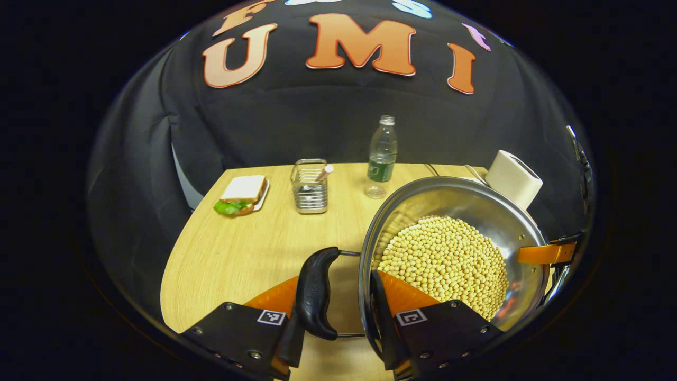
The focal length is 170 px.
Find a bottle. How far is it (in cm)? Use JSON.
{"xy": [384, 141], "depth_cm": 34.3}
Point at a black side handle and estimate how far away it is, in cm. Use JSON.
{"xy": [313, 277], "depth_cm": 10.4}
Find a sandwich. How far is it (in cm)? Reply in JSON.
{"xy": [243, 192], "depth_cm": 37.8}
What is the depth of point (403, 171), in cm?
54.6
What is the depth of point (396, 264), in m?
0.163
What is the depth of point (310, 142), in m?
0.611
